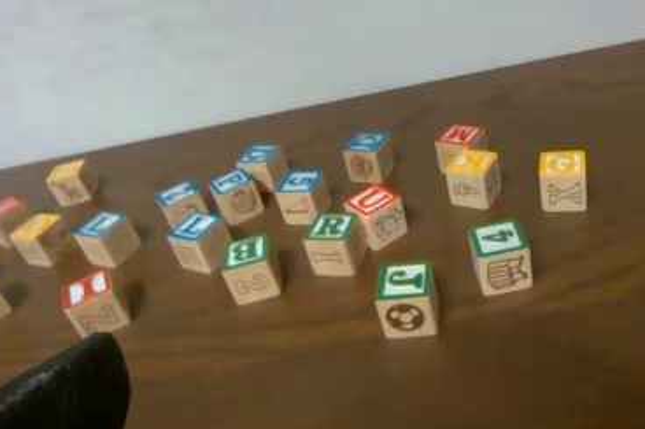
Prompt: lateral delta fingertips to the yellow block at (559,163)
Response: Should be 4.2 inches to the right.

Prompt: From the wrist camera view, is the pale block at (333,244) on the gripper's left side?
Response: yep

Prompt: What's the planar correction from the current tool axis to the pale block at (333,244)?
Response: It's 1.7 inches to the left and 4.8 inches down in the gripper's frame.

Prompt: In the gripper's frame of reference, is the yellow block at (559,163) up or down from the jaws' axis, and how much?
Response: Shift 3.3 inches down.

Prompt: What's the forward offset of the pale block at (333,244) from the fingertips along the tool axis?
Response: About 9.4 inches, forward only.

